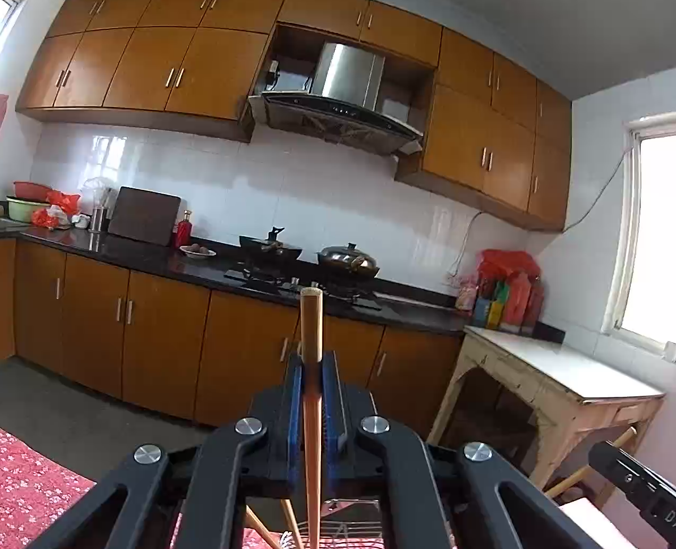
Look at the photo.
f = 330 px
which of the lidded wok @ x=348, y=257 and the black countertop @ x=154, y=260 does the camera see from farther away The lidded wok lies farther out.
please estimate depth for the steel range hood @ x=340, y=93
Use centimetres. It's 147.9 centimetres away.
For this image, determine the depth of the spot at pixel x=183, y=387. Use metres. Looks like 1.295 metres.
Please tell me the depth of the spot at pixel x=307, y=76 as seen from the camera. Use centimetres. About 173.0 centimetres.
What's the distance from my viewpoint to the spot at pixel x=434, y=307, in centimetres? It's about 195.2 centimetres away.
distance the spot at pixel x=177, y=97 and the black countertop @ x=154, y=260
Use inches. My estimate is 31.9 inches.
